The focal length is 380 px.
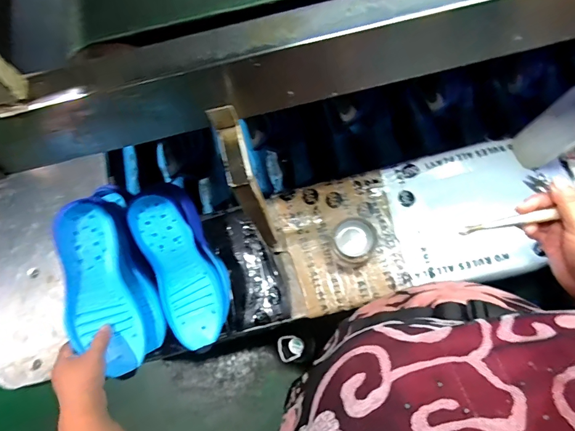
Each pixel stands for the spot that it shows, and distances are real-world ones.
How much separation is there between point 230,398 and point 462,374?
4.132 feet

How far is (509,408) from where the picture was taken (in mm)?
207

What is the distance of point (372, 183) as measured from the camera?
0.759 m

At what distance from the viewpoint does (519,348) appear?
0.811ft

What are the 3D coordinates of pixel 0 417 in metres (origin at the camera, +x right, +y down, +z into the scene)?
(-1.070, 0.752, 1.406)

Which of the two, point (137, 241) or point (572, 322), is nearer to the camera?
point (572, 322)

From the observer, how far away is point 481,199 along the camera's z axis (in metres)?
0.744

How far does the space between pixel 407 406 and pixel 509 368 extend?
0.068m

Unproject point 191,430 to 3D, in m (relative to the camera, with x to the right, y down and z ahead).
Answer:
(-0.328, 0.733, 1.288)

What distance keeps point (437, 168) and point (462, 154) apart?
2.29 inches

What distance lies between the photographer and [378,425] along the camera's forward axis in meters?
0.216

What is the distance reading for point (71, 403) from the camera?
44.5 centimetres

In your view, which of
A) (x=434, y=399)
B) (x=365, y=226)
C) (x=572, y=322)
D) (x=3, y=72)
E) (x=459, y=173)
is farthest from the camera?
(x=459, y=173)

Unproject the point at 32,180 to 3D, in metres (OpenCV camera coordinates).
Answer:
(-0.540, -0.075, 0.800)

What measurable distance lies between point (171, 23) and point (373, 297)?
54.1 centimetres

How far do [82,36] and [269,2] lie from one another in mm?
182

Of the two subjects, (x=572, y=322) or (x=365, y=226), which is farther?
(x=365, y=226)

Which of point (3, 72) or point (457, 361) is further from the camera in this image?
point (3, 72)

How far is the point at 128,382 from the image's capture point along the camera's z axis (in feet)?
4.264

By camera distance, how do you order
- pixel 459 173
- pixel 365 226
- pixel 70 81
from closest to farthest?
pixel 70 81 → pixel 365 226 → pixel 459 173

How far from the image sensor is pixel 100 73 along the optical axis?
0.351 metres

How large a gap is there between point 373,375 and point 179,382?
1.266 m

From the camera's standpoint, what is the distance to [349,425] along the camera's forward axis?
0.224 meters
